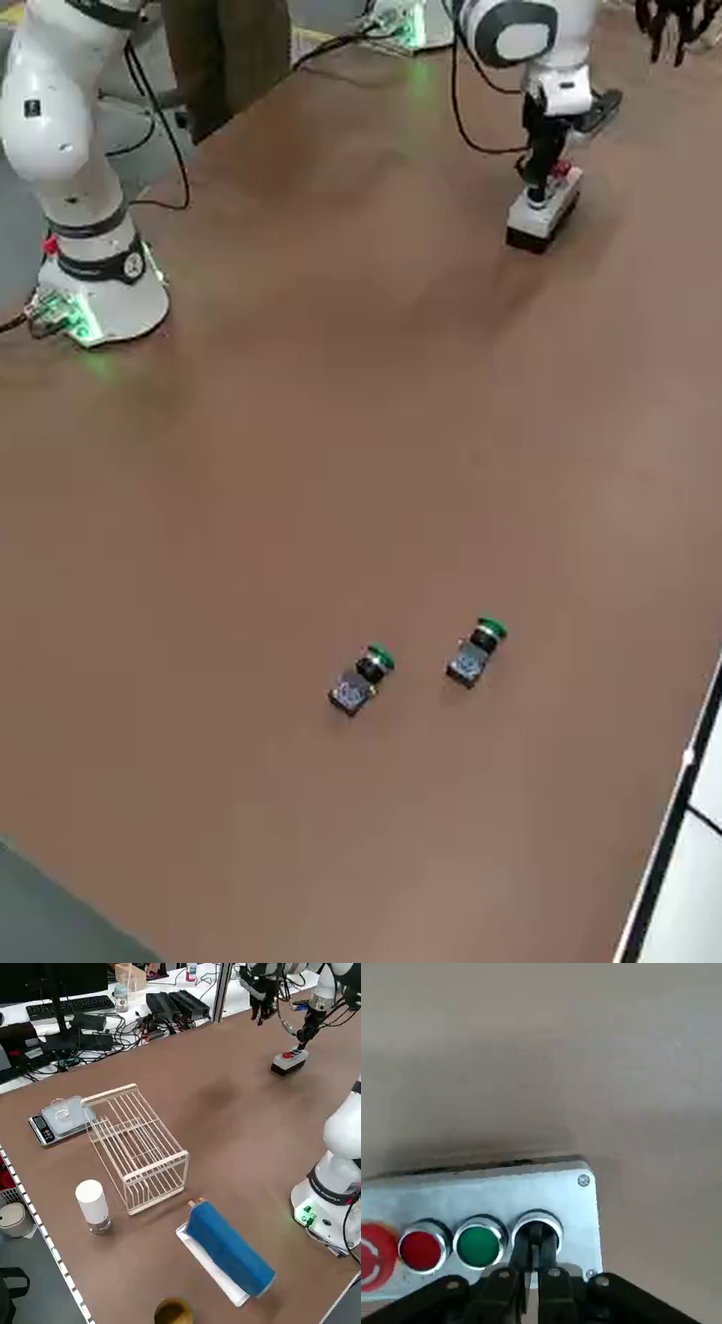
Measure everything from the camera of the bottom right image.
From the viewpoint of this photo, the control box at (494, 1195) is 16.9 cm away.
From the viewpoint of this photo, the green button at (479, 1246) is 16.2 cm away.
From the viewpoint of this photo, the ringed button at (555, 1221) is 16.1 cm away.
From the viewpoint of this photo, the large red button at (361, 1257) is 16.0 cm away.
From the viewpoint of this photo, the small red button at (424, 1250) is 16.5 cm away.
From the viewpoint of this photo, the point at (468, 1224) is 16.3 cm away.
